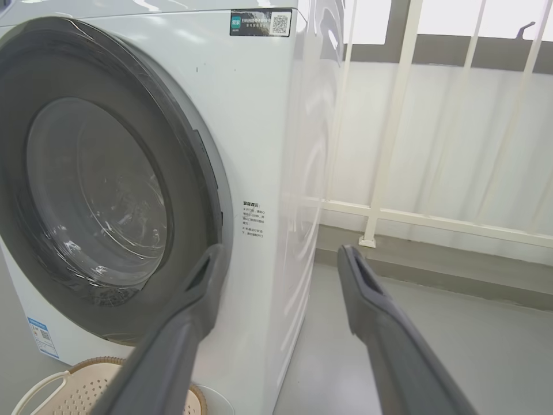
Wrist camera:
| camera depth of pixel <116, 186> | 47 centimeters |
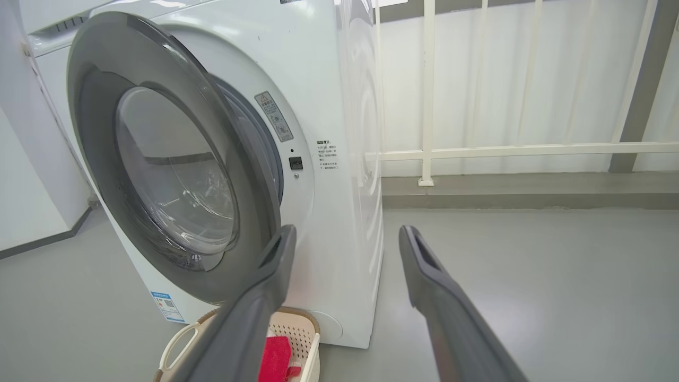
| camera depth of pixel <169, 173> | 54 centimeters |
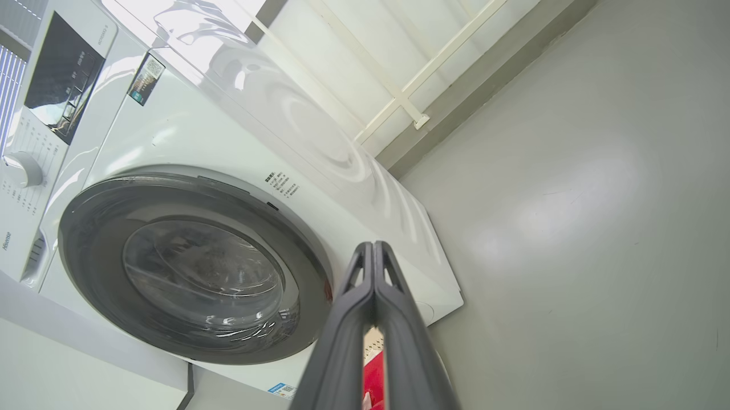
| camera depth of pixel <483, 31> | 115 centimeters |
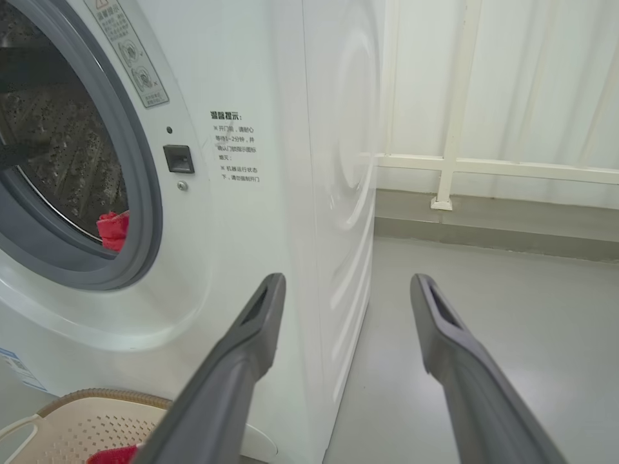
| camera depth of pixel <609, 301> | 72 centimeters |
